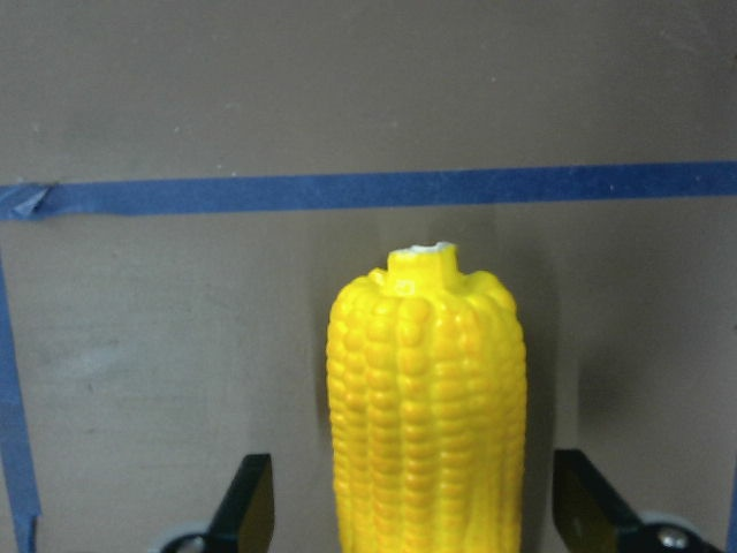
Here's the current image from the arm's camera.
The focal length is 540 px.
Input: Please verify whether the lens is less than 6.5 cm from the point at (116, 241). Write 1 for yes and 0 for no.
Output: 0
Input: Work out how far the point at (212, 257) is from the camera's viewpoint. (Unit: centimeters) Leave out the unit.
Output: 15.9
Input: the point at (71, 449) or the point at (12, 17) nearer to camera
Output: point at (12, 17)
